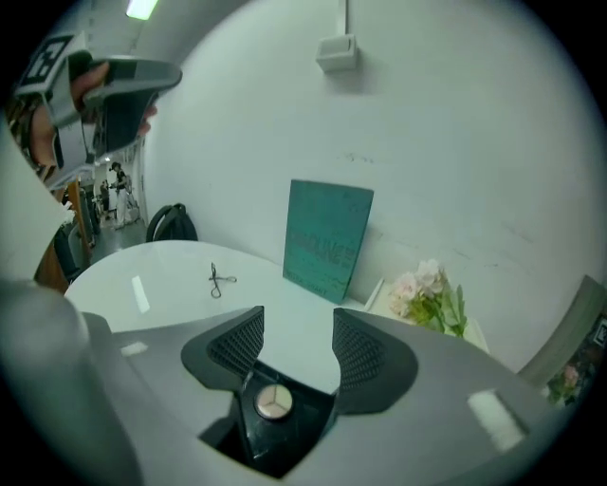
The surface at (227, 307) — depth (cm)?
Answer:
26.8 centimeters.
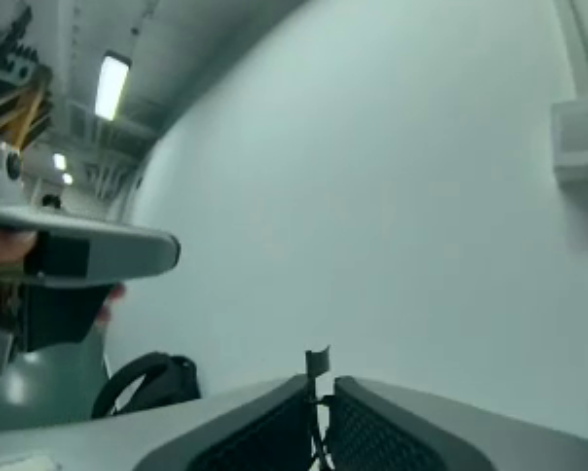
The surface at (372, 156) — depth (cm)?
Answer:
48.3 centimeters.
